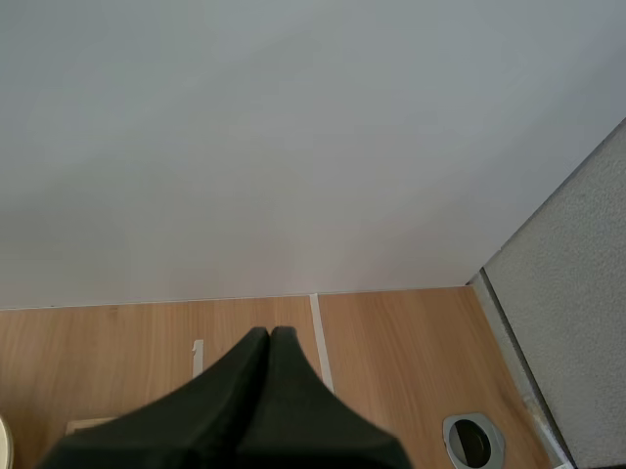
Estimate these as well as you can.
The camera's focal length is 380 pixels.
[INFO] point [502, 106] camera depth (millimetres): 332
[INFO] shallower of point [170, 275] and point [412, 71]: point [412, 71]
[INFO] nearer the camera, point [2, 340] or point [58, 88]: point [58, 88]
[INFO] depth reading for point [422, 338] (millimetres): 552
